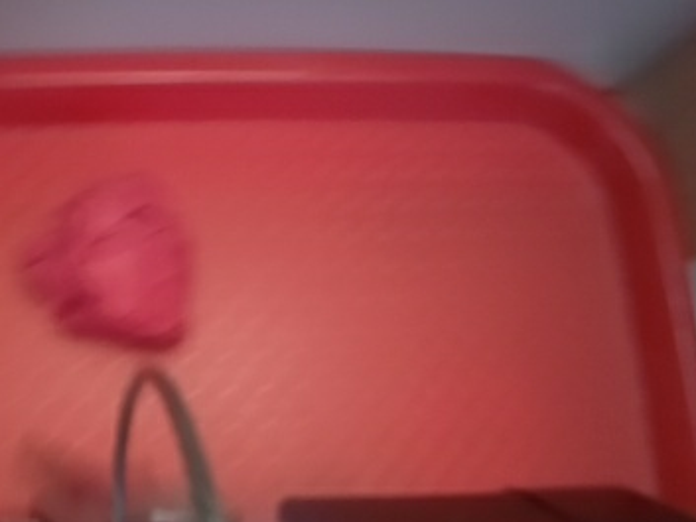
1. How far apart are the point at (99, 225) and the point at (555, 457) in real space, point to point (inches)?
~6.8 inches
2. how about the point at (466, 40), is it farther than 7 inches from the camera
Yep
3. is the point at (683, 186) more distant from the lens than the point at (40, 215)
Yep
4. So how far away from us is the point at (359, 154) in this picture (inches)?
~9.7 inches
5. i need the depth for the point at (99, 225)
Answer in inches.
~7.0 inches
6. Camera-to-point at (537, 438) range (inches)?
~9.3 inches
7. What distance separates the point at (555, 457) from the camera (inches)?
~9.3 inches
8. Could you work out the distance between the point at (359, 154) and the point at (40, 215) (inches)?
~4.5 inches
